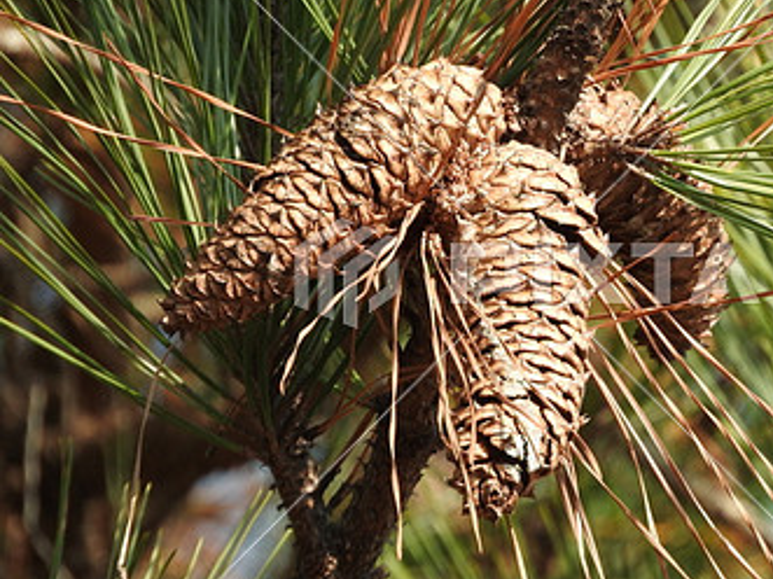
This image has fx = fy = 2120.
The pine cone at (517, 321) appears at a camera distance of 52 centimeters.
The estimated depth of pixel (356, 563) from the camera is 61 centimeters.
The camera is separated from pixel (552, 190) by 53 centimeters.
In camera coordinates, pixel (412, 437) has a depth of 59 centimeters.
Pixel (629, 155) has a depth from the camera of 58 centimeters.
